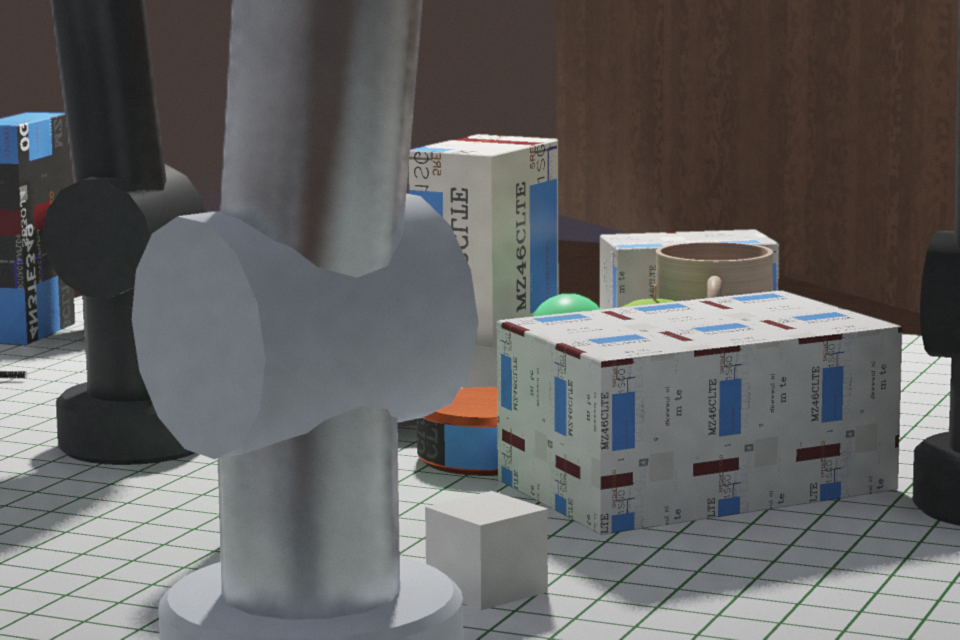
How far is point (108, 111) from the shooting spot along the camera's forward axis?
135.4cm

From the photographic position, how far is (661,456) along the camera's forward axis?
4.047ft

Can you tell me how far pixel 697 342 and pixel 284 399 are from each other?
36.6 centimetres

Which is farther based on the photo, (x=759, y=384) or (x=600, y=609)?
(x=759, y=384)

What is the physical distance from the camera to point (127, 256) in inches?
53.23

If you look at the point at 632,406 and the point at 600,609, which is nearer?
the point at 600,609

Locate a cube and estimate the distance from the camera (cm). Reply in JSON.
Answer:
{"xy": [489, 547], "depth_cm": 110.4}

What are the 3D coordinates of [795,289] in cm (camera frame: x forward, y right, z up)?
(555.5, 75.7, 7.3)

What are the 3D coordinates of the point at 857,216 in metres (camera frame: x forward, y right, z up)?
(5.433, 0.885, 0.243)

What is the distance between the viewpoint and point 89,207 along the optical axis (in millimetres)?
1354

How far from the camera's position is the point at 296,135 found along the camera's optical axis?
0.937m

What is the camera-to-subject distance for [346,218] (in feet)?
3.119

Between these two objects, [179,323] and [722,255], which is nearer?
[179,323]

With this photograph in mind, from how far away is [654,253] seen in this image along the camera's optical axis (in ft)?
5.512

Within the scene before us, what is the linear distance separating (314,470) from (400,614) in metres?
0.074

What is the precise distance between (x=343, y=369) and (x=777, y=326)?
40.1 cm

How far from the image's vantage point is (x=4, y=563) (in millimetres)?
1187

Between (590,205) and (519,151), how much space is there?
4.951m
